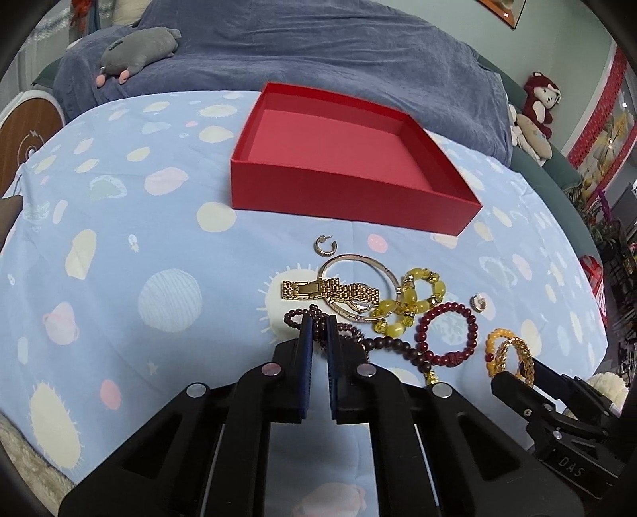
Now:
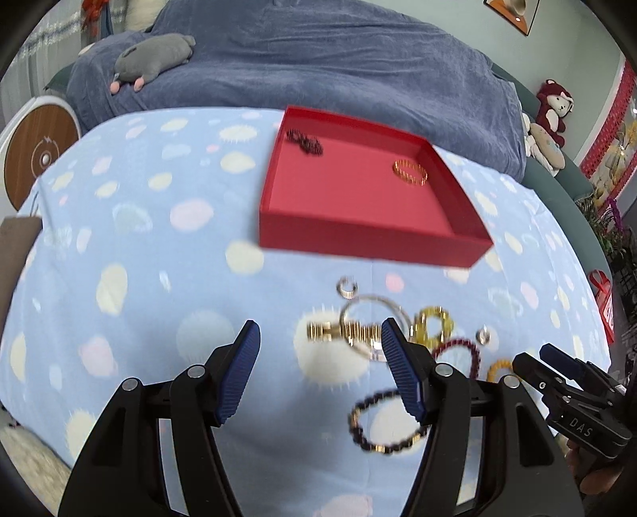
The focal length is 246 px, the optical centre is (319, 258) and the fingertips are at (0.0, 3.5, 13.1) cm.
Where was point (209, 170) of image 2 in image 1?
[187, 141]
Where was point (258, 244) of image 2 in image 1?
[231, 204]
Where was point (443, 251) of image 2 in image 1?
[429, 215]
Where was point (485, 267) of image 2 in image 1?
[475, 235]
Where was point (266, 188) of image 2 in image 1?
[240, 144]
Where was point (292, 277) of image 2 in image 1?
[265, 234]
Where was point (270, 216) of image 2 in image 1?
[241, 165]
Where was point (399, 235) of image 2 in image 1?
[380, 188]
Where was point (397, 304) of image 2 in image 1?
[382, 265]
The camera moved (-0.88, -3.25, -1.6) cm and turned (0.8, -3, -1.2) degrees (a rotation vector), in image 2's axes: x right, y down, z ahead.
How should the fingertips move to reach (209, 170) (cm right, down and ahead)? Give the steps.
Match in image 1: (187, 141)
Lens distortion: too large to triangulate
Estimated depth ~ 27.0 cm
Right of the camera ~ -13.6 cm
Down from the camera ~ -11.0 cm
From the fingertips = (right, down, depth) - fingertips = (-13.6, -11.0, 27.0) - (0.0, 3.5, 13.1) = (-13.6, -14.5, 13.9) cm
If I closed now, would that point be between the fingertips? no
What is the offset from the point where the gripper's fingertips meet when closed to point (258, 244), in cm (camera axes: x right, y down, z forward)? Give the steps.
Match in image 1: (231, 204)
Lens distortion: too large to triangulate
Estimated depth ~ 21.9 cm
Right of the camera = (x - centre x) * depth / focal length = (258 - 319) * 21.9 / 246 = -5.4 cm
Down from the camera = (y - centre y) * depth / focal length = (244 - 258) * 21.9 / 246 = -1.2 cm
From the fingertips = (right, down, depth) - fingertips = (-5.4, -1.2, 21.9) - (0.0, 3.5, 13.1) = (-5.4, -4.7, 8.8) cm
If I closed now, would that point be between the fingertips? no
